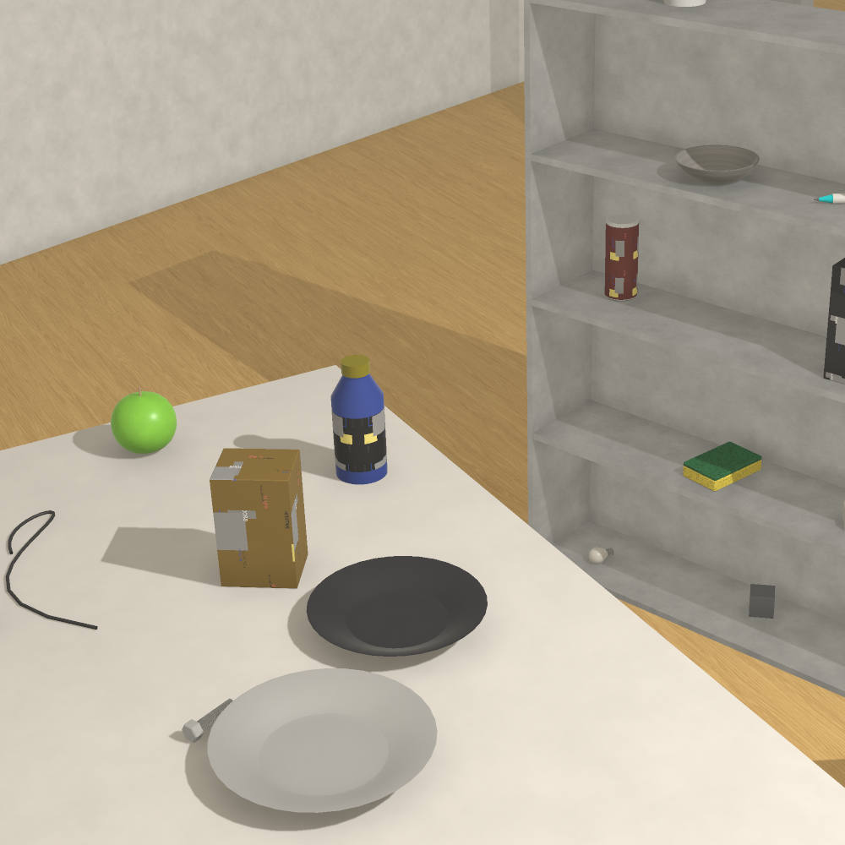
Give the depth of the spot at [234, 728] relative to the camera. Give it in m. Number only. 1.4
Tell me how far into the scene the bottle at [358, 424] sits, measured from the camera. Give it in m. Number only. 1.7
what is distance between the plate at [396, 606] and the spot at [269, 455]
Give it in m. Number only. 0.2
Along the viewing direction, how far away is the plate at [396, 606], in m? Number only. 1.5
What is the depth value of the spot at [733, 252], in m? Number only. 2.6
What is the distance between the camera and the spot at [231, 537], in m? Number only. 1.6
